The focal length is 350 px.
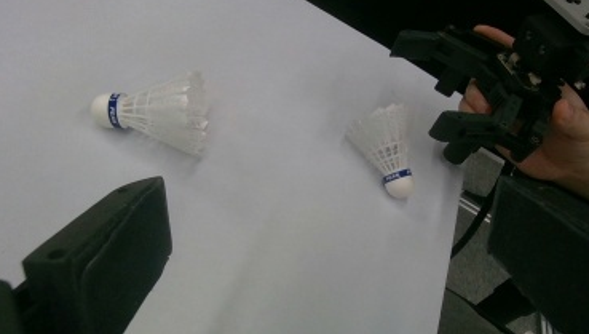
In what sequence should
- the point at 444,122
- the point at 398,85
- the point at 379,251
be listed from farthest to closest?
the point at 398,85, the point at 379,251, the point at 444,122

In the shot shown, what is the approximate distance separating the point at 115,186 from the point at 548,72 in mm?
332

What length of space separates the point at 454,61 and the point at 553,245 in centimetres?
27.0

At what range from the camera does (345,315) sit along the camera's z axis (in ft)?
0.798

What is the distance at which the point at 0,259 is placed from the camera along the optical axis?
0.194m

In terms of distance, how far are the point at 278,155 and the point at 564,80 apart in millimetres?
232

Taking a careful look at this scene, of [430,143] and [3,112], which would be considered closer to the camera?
[3,112]

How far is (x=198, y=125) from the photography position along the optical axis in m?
0.278

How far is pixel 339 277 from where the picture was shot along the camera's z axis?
0.846 feet

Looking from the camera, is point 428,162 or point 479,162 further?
point 479,162

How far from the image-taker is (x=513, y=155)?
250 mm

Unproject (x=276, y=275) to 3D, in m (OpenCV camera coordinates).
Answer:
(-0.012, 0.076, 0.242)

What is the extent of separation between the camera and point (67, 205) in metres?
0.222

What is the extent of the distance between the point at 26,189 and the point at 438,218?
0.326 m

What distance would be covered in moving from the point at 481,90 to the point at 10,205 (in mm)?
359

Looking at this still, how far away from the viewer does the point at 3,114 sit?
0.791 ft

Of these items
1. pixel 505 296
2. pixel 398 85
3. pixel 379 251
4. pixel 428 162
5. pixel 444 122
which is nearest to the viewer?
pixel 444 122

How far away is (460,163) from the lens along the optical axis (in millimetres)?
380

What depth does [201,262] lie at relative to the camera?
0.755 ft

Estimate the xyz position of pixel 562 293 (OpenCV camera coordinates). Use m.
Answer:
(0.055, 0.026, 0.071)

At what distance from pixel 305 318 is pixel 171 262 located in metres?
0.096

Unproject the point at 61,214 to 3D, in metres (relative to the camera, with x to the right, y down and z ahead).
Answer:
(-0.148, 0.030, 0.218)

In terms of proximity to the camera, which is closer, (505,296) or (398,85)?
(398,85)
